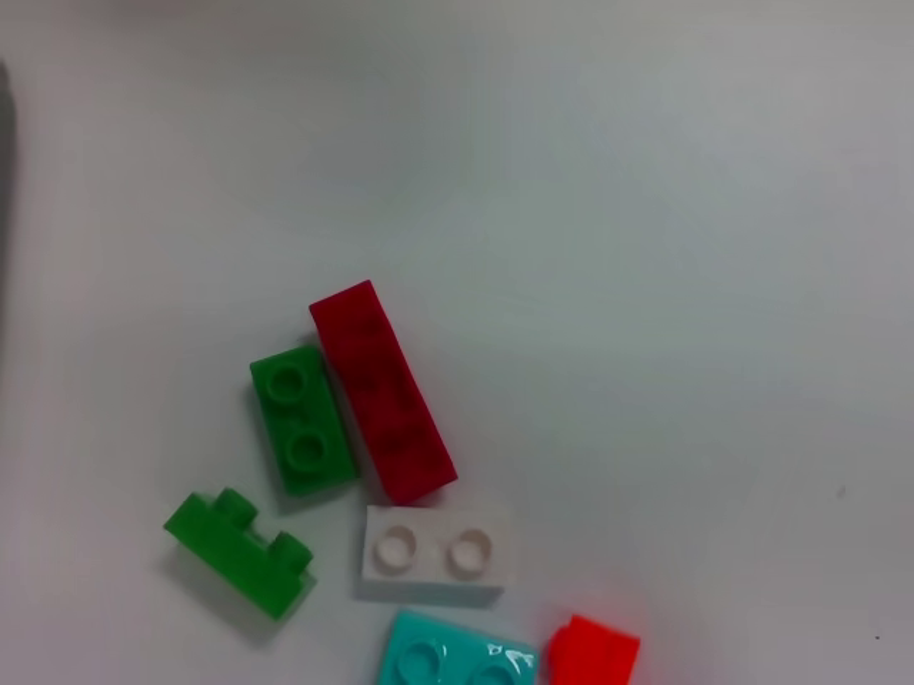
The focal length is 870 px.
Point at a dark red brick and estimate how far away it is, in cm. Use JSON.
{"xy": [382, 393], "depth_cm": 18.8}
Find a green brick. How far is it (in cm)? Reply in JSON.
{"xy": [302, 420], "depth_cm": 18.5}
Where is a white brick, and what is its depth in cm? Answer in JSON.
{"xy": [430, 551], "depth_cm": 17.9}
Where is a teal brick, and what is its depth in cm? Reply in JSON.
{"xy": [457, 658], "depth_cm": 17.7}
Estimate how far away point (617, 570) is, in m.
0.187
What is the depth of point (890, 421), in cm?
19.2
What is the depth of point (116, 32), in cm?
21.4
